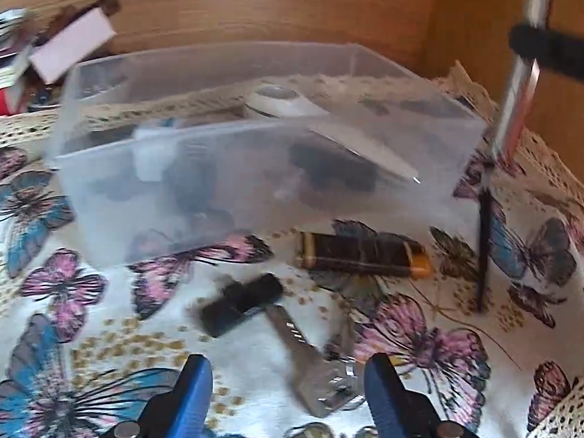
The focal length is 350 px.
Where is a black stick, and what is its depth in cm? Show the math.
Position in the image: (241, 303)
Edges: (200, 325), (278, 278)
Apparent size = sqrt((278 - 200)**2 + (325 - 278)**2) = 91 px
Actual size ~ 4.6 cm
Distance from the camera = focal length * actual size / apparent size = 350 * 4.6 / 91 = 17.7 cm
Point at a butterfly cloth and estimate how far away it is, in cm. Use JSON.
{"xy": [58, 408], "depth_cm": 12.0}
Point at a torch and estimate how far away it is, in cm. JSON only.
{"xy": [519, 67], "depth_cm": 10.9}
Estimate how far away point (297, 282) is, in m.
0.183
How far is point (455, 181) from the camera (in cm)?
24.1
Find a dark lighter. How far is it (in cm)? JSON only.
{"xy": [364, 257], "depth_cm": 18.8}
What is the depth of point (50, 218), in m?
0.181
